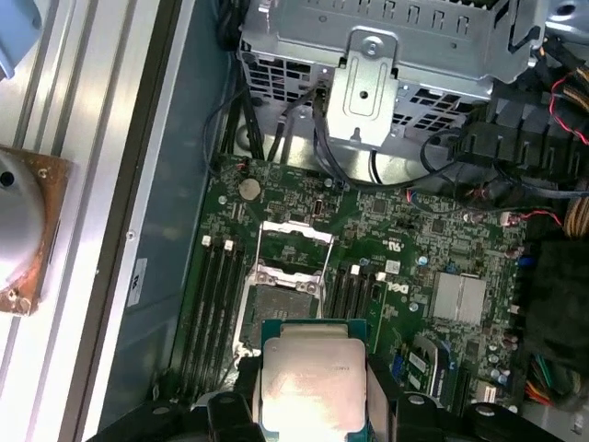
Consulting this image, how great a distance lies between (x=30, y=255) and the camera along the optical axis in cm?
34.2

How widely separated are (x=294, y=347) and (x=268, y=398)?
0.91 inches

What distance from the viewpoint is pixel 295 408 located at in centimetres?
14.7

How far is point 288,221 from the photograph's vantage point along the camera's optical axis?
0.34m

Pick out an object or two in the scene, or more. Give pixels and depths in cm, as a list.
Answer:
- motherboard (443, 238): 34.4 cm
- cpu cover (295, 233): 34.3 cm

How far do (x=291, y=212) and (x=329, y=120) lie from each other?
10.5 centimetres

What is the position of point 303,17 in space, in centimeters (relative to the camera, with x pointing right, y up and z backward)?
(0.8, 15.4, -27.1)

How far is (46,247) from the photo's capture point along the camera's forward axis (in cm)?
35.2

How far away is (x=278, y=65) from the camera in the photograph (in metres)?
0.29

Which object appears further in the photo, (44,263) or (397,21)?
(44,263)

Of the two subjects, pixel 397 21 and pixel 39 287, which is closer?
pixel 397 21

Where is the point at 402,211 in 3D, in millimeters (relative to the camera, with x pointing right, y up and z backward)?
(104, 13, -345)

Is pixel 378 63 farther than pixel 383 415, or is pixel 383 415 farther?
pixel 378 63

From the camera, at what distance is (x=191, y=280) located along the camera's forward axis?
33.7 centimetres

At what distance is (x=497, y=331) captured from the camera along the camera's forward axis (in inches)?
13.34

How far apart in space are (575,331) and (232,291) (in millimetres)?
273

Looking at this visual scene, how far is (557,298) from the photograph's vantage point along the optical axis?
287 millimetres

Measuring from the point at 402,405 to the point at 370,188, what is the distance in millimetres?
250
